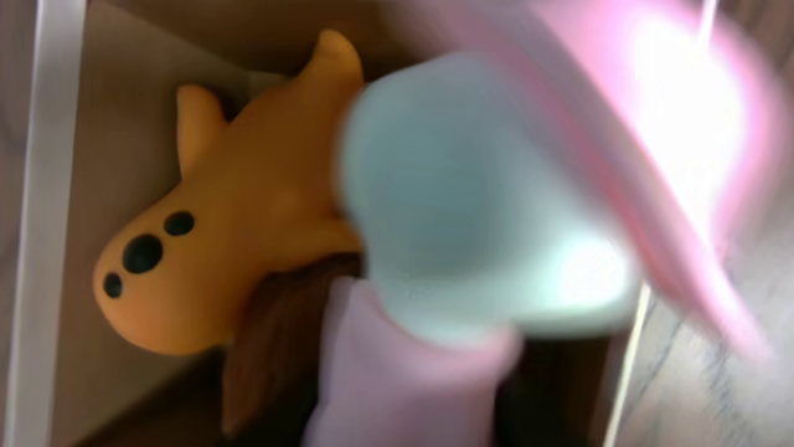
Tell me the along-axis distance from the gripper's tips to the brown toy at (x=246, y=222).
Around 0.064 m.
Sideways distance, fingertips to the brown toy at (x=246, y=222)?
Left by 0.057 m.
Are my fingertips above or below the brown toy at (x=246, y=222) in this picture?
Below.
